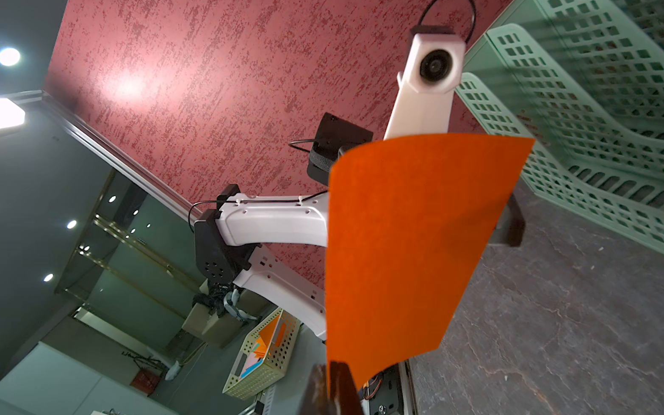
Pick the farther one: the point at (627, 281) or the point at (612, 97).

point at (612, 97)

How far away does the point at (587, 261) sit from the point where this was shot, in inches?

15.8

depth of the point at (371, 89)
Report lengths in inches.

25.6

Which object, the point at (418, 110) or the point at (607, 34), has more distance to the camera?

point at (607, 34)

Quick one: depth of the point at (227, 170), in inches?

29.9

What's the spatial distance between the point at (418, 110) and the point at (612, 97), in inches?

18.2

